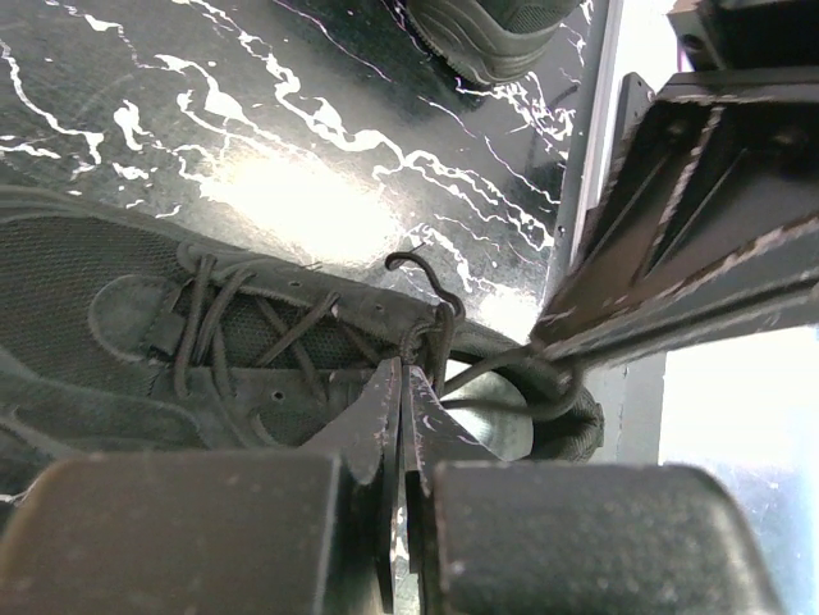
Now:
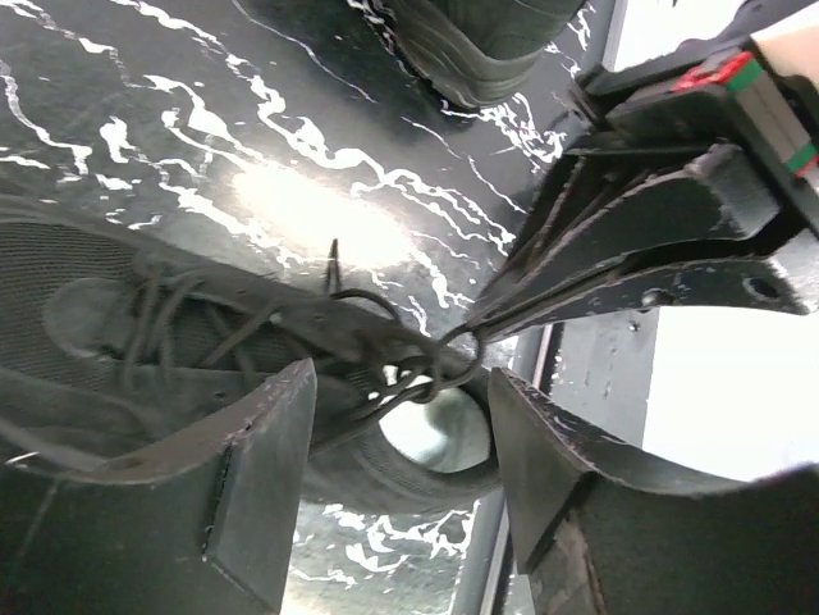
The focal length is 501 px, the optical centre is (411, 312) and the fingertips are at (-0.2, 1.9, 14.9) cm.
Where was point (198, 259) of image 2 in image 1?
[239, 251]
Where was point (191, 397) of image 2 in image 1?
[248, 399]
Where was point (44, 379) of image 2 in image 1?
[88, 387]
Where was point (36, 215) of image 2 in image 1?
[69, 208]
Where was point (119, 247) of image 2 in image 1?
[159, 241]
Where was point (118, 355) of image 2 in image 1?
[168, 357]
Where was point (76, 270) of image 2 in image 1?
[116, 267]
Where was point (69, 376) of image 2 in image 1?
[116, 382]
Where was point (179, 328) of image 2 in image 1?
[229, 326]
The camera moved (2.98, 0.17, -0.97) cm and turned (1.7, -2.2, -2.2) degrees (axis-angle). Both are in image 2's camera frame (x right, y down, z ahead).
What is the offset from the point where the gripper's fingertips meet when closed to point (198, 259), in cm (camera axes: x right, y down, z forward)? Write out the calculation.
In image 1: (239, 251)
Lens distortion: small
Corrected for the turn = (239, 251) rotated by (-1.7, 2.2, 2.2) degrees = (263, 261)
Shift in x = 263 − 198 = 65 px
Pixels from centre = 263 − 411 = -148 px
Depth = (focal length × move right − pixels from centre × move ahead) ÷ shift = (501 × 2.98 − (-148) × (-0.97)) ÷ 65 = (1492.98 − 143.56) ÷ 65 = 1349.42 ÷ 65 = 20.8 cm
Right of the camera = (x − centre x) × depth ÷ focal length = (198 − 411) × 20.8 ÷ 501 = -8.8 cm
Down from the camera = (y − centre y) × depth ÷ focal length = (259 − 312) × 20.8 ÷ 501 = -2.2 cm
From the fingertips = (right, down, depth) − fingertips = (-8.8, -2.2, 20.8) − (-0.2, 1.9, 14.9) = (-8.6, -4.1, 5.9) cm
Between the fingers? no
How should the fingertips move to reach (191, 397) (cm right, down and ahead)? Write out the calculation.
In image 1: (248, 399)
Lens distortion: small
Corrected for the turn = (248, 399) rotated by (-1.7, 2.2, 2.2) degrees = (265, 407)
Shift in x = 265 − 191 = 74 px
Pixels from centre = 265 − 411 = -146 px
Depth = (focal length × move right − pixels from centre × move ahead) ÷ shift = (501 × 2.98 − (-146) × (-0.97)) ÷ 74 = (1492.98 − 141.62) ÷ 74 = 1351.36 ÷ 74 = 18.3 cm
Right of the camera = (x − centre x) × depth ÷ focal length = (191 − 411) × 18.3 ÷ 501 = -8.0 cm
Down from the camera = (y − centre y) × depth ÷ focal length = (397 − 312) × 18.3 ÷ 501 = 3.1 cm
From the fingertips = (right, down, depth) − fingertips = (-8.0, 3.1, 18.3) − (-0.2, 1.9, 14.9) = (-7.8, 1.2, 3.4) cm
Between the fingers? no
